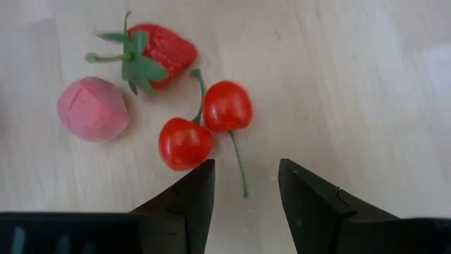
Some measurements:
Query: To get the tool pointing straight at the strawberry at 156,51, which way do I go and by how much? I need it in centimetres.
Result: left 4.2 centimetres / up 5.3 centimetres
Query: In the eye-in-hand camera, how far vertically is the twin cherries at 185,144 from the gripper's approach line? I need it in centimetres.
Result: up 1.4 centimetres
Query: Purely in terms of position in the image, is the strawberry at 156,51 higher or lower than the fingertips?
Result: higher
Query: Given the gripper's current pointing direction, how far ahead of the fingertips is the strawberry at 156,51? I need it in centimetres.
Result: approx. 1.1 centimetres
